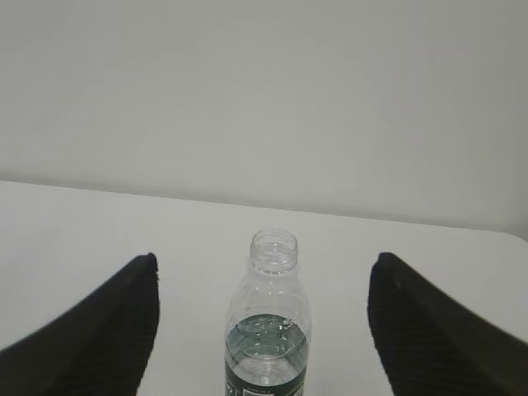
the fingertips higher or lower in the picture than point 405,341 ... higher
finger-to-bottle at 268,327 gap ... 0.16 m
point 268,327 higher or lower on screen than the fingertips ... lower
